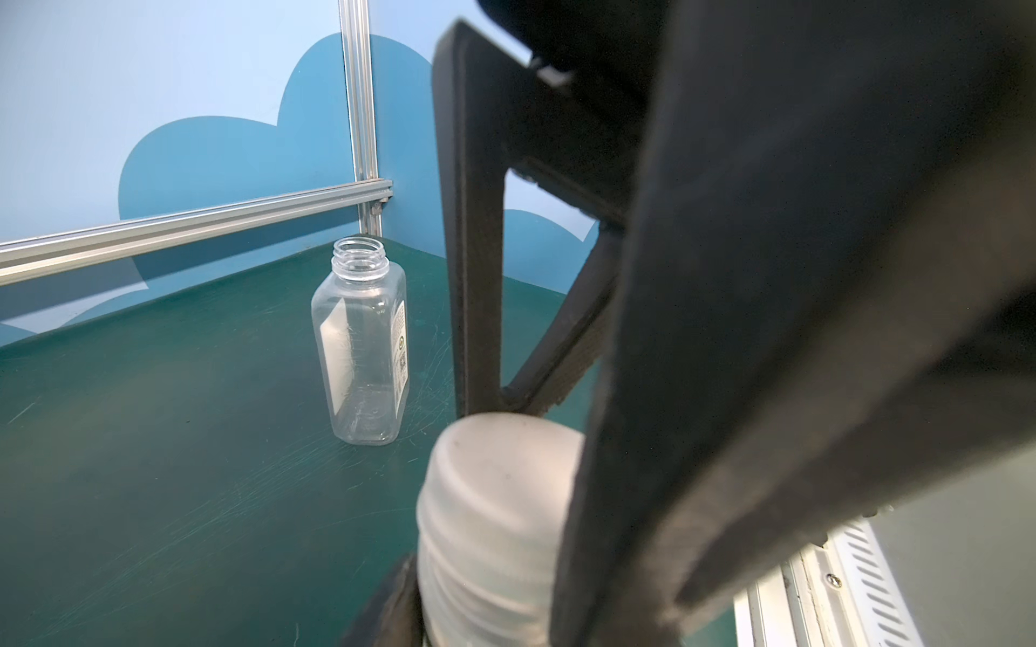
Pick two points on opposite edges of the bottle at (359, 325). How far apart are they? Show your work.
Actual size ≈ 16.1 cm
Opposite edges: (356, 236), (363, 444)
Apparent size = sqrt((363 - 356)^2 + (444 - 236)^2) = 208 px
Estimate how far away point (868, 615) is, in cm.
26.4
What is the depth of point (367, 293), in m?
0.255
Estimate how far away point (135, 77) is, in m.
0.406
